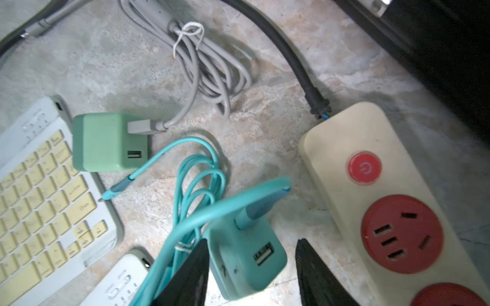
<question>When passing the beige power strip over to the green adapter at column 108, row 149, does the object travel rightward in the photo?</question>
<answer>no</answer>
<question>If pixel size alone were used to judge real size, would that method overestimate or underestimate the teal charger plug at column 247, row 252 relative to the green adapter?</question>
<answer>overestimate</answer>
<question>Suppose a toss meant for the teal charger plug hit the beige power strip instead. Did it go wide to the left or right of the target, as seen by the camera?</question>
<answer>right</answer>
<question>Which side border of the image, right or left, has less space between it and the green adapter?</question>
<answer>left</answer>
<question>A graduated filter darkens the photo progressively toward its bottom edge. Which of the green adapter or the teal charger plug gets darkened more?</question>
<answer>the teal charger plug</answer>
